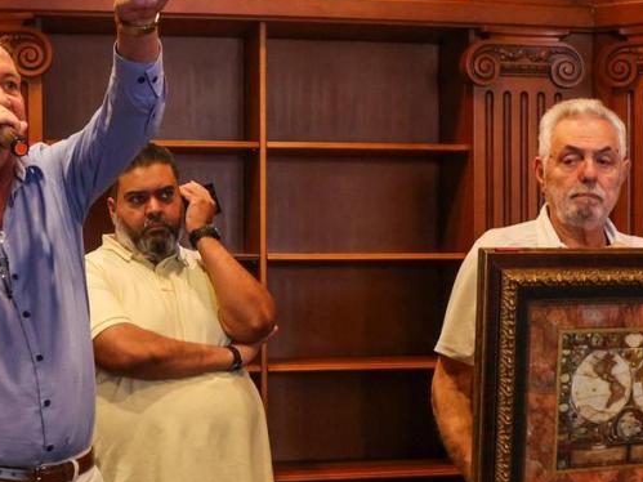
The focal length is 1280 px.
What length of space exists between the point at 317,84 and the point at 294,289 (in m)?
0.67

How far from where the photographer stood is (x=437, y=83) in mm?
4257

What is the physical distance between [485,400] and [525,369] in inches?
3.8

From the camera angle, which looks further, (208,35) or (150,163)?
(208,35)

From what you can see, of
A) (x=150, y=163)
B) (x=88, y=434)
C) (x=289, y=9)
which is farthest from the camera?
(x=289, y=9)

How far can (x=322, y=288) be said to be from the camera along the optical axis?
4175 mm

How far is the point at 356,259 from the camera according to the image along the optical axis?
12.9 ft

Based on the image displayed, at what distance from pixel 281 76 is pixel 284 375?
97cm

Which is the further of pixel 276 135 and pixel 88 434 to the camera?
pixel 276 135

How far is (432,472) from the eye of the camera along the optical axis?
12.7ft

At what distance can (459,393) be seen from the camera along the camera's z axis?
2.48 meters

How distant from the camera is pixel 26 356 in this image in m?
2.03

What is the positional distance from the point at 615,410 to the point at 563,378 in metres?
0.13

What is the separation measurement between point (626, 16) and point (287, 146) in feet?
3.65

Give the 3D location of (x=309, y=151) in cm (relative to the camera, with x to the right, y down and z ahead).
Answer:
(-4, -28, 409)

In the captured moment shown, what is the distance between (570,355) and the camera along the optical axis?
226 centimetres

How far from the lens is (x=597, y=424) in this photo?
2288 mm

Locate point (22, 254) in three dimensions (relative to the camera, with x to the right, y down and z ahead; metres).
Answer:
(-0.47, 0.02, 2.06)

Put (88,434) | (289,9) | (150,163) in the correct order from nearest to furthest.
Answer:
1. (88,434)
2. (150,163)
3. (289,9)

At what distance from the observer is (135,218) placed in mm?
3090

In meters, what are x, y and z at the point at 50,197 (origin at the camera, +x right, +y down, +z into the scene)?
(-0.45, -0.07, 2.14)

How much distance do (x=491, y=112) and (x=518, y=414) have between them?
6.07 ft

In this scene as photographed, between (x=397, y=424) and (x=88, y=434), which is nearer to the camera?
(x=88, y=434)
